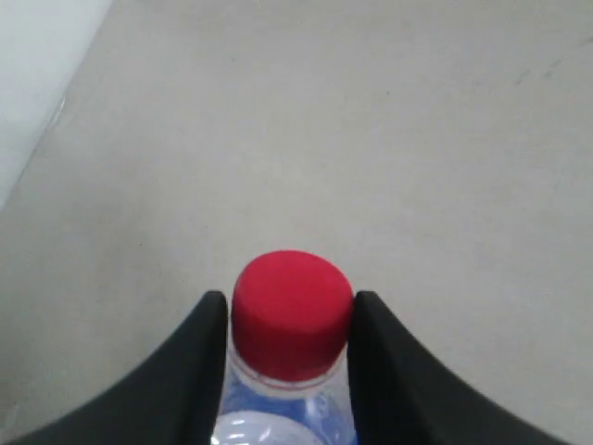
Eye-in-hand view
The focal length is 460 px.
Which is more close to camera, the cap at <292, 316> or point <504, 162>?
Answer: The cap at <292, 316>.
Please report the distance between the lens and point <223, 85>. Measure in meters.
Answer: ~0.532 m.
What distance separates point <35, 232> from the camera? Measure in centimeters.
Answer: ~71.8 cm.
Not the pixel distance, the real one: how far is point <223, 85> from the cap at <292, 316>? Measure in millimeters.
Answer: ~462 mm.
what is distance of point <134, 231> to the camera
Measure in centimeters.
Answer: ~53.4 cm.
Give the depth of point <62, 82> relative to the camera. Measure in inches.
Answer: ~33.3 in.
